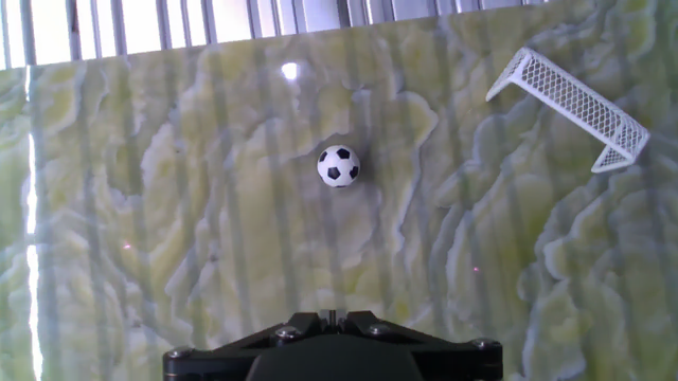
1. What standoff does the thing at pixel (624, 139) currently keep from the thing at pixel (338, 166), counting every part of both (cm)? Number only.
11
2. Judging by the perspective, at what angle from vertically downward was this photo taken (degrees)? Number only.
5
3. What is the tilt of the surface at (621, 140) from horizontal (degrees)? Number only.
17
